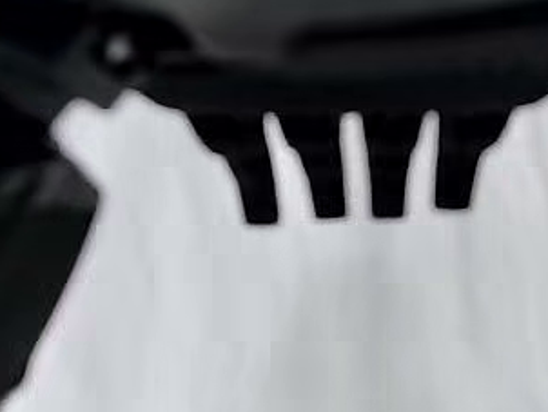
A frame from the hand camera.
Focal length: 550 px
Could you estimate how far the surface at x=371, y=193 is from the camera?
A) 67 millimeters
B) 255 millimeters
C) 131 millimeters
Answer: C)
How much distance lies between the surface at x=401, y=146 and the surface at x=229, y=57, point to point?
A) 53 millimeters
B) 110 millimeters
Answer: A)
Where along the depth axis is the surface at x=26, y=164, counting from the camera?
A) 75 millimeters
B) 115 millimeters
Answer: A)
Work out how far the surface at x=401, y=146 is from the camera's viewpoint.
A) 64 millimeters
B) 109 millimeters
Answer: B)
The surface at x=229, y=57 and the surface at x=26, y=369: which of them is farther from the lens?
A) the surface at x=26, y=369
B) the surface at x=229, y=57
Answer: A)
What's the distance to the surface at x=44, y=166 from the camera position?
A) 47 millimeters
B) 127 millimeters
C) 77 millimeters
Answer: C)
